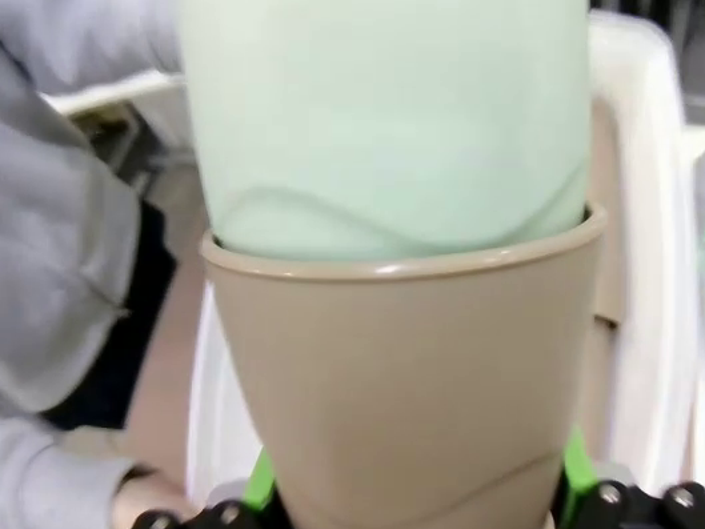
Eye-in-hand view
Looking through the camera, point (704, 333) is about 51.2 centimeters away.
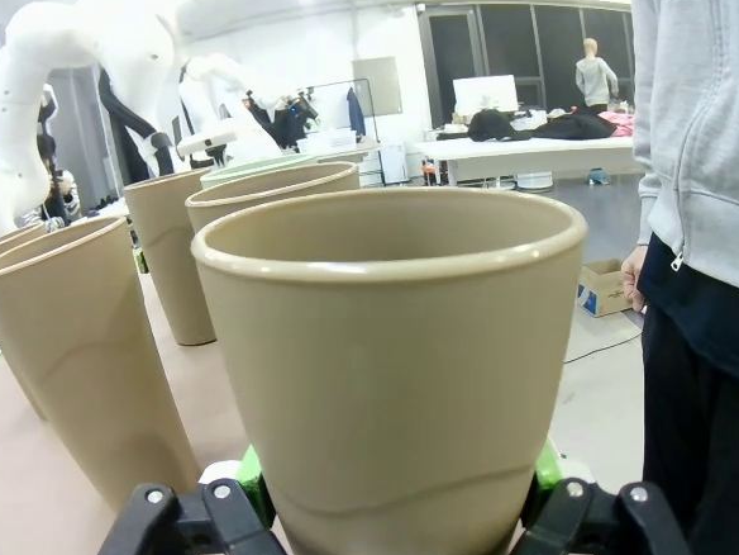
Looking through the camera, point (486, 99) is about 517.9 centimeters away.
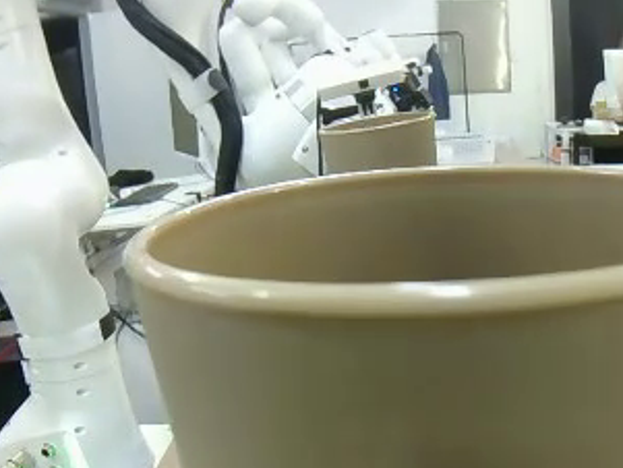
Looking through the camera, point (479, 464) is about 6.6 centimeters away.
